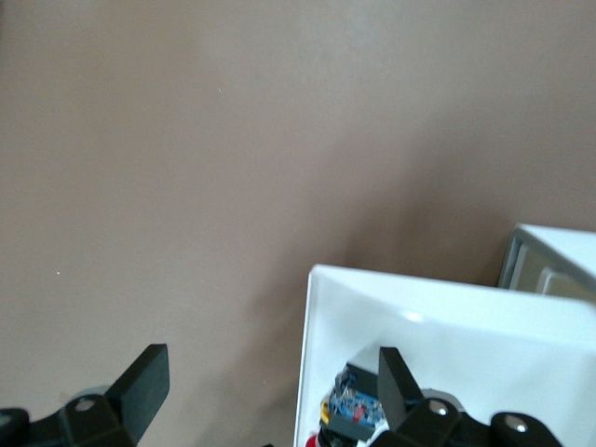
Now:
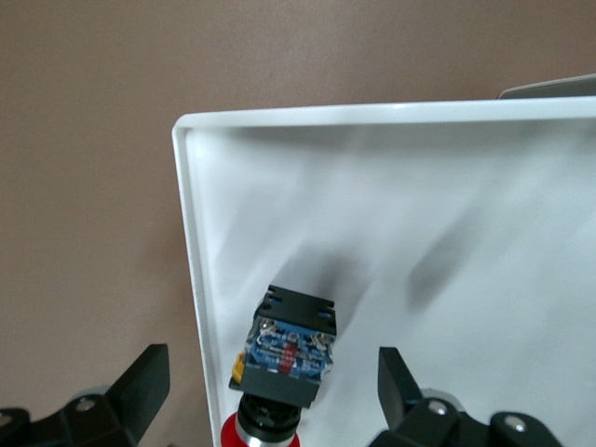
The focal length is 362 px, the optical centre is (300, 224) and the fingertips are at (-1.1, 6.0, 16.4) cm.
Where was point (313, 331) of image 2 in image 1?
[376, 399]
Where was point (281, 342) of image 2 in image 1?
[357, 404]
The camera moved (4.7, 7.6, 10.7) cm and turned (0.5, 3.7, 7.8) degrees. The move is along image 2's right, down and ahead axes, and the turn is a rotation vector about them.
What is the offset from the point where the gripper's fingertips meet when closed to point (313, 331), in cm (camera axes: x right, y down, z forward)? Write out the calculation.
Same point in image 1: (376, 399)
Lens distortion: small
Without the rotation = (376, 399) rotated by (-0.5, -3.7, -7.8) degrees = (375, 390)
Shift in x = 375 - 313 = 62 px
Pixels from centre = 375 - 300 = 75 px
Depth = (focal length * move right - pixels from centre * move ahead) / shift = (362 * 4.7 - 75 * 10.7) / 62 = (1701.4 - 802.5) / 62 = 898.9 / 62 = 14.5 cm
Right of the camera = (x - centre x) * depth / focal length = (313 - 300) * 14.5 / 362 = 0.5 cm
Down from the camera = (y - centre y) * depth / focal length = (331 - 224) * 14.5 / 362 = 4.3 cm
From the fingertips = (right, down, depth) - fingertips = (0.5, 4.3, 14.5) - (-1.1, 6.0, 16.4) = (1.6, -1.7, -1.9) cm
Between the fingers? no
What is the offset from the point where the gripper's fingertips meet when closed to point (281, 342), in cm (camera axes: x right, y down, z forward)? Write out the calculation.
Same point in image 1: (357, 404)
Lens distortion: small
Without the rotation = (357, 404) rotated by (-0.5, -3.7, -7.8) degrees = (357, 398)
Shift in x = 357 - 281 = 76 px
Pixels from centre = 357 - 300 = 57 px
Depth = (focal length * move right - pixels from centre * move ahead) / shift = (362 * 4.7 - 57 * 10.7) / 76 = (1701.4 - 609.9) / 76 = 1091.5 / 76 = 14.4 cm
Right of the camera = (x - centre x) * depth / focal length = (281 - 300) * 14.4 / 362 = -0.8 cm
Down from the camera = (y - centre y) * depth / focal length = (342 - 224) * 14.4 / 362 = 4.7 cm
From the fingertips = (right, down, depth) - fingertips = (-0.8, 4.7, 14.4) - (-1.1, 6.0, 16.4) = (0.3, -1.3, -2.0) cm
Between the fingers? maybe
